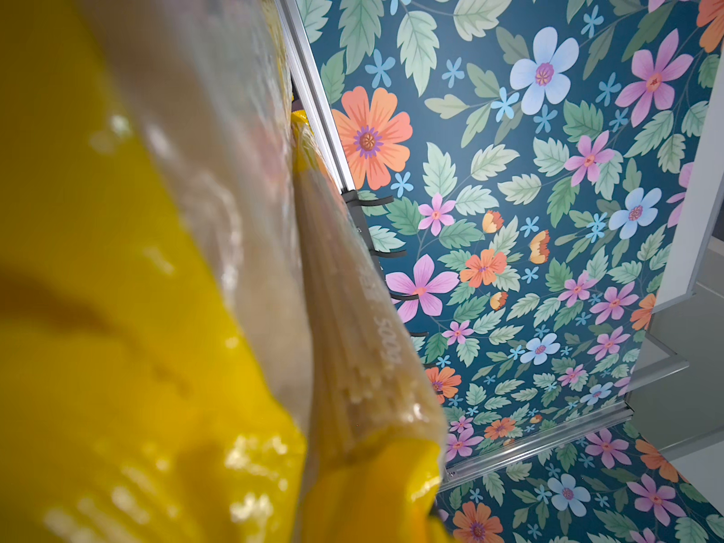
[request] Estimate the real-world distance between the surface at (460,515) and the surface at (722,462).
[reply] 0.636 meters
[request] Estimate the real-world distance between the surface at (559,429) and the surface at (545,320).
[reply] 0.412 meters
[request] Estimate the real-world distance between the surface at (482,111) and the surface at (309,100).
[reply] 0.226 meters
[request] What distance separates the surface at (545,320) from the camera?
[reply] 0.611 meters
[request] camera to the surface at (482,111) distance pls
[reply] 0.402 meters
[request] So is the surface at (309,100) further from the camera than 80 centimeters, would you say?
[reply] No
